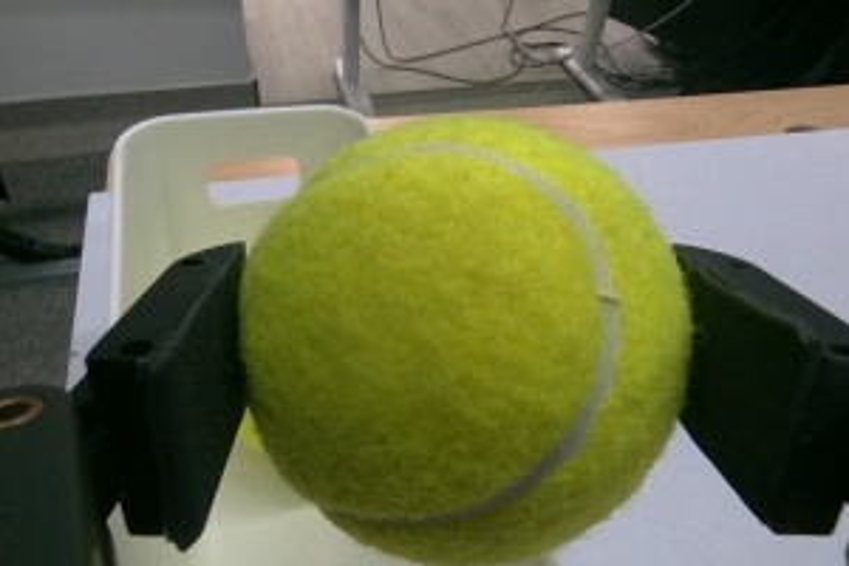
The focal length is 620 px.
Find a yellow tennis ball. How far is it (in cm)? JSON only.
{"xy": [459, 332], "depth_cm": 7.9}
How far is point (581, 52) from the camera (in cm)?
201.8
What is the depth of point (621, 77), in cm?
207.7
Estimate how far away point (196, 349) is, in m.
0.084
